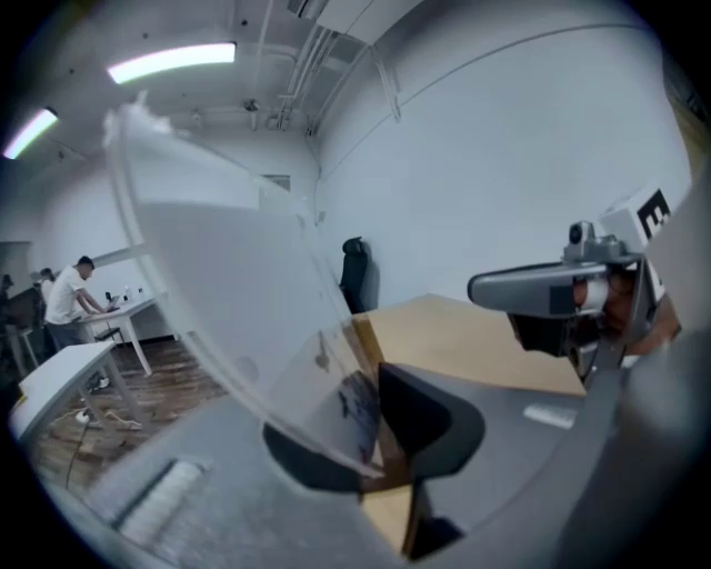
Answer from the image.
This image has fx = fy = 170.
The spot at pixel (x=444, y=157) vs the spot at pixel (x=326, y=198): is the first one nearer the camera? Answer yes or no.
Yes
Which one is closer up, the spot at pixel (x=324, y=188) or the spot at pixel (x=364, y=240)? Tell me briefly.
That's the spot at pixel (x=364, y=240).
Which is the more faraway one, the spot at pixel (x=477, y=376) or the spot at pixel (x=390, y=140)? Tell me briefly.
Probably the spot at pixel (x=390, y=140).
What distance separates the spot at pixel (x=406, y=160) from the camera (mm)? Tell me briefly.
Maybe 973 millimetres.
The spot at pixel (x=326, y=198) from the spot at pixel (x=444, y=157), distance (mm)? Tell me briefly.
It's about 1816 millimetres.
